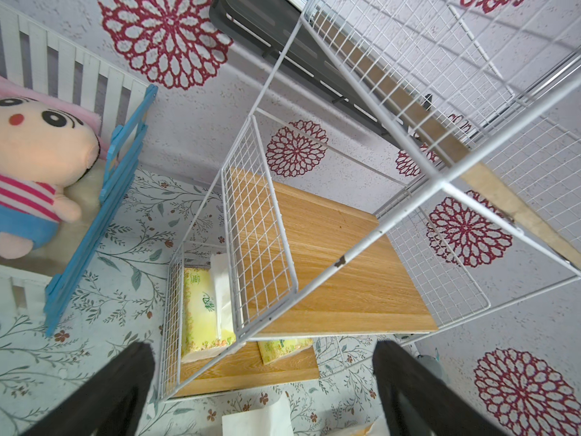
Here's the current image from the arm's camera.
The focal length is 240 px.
1. Between the spot at pixel (0, 344) and the spot at pixel (162, 380), what's the distance?
[A] 7.4 inches
[B] 11.6 inches
A
2. Let me know the depth of the spot at pixel (216, 226).
[A] 21.1 inches
[B] 38.0 inches
A
3. Straight-line distance, the spot at pixel (399, 17) to the spot at pixel (254, 326)?
[A] 42.3 inches
[B] 22.5 inches
B
4. Say which is more distant from the camera: the spot at pixel (254, 326) or the spot at pixel (0, 344).
[A] the spot at pixel (254, 326)
[B] the spot at pixel (0, 344)
B
5. how far away is the spot at pixel (216, 226) from the spot at pixel (302, 405)
[A] 14.3 inches
[B] 3.2 inches
[C] 1.5 inches
[D] 6.8 inches
A
